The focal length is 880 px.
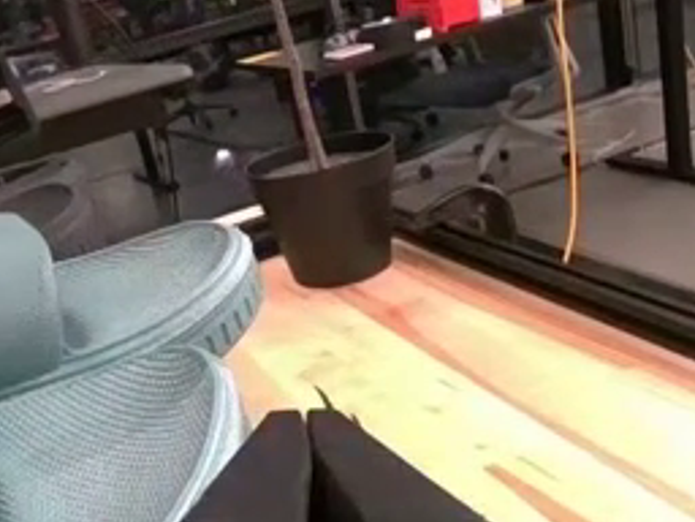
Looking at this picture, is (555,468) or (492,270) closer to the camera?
(555,468)

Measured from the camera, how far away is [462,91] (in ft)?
12.90

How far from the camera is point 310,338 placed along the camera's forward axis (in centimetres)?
61.8

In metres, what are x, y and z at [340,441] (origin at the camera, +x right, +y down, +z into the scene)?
(-0.001, 0.019, 0.093)

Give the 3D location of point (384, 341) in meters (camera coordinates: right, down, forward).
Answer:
(0.022, 0.053, 0.590)

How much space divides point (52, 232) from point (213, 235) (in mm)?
88

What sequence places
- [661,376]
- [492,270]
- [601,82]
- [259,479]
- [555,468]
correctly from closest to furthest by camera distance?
[259,479]
[555,468]
[661,376]
[492,270]
[601,82]

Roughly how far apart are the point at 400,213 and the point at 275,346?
21.0 centimetres

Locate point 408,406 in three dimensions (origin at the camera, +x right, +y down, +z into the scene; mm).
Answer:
(33, 82, 504)

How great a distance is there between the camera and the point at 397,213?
78.1 cm

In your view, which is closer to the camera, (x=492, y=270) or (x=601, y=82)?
(x=492, y=270)

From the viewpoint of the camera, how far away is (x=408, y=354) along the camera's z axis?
56.5 cm

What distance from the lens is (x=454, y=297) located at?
634 mm

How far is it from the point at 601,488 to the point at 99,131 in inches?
35.34

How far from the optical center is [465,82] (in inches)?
154.70

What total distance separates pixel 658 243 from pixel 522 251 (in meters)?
2.57

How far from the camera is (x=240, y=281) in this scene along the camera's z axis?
0.23 metres

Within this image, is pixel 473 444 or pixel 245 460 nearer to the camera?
pixel 245 460

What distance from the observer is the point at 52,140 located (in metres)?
1.10

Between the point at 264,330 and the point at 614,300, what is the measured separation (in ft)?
0.80

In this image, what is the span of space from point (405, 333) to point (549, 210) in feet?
10.14

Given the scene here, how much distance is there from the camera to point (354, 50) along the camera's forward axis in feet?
8.60

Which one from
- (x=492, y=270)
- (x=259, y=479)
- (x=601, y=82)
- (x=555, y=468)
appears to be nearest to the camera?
(x=259, y=479)
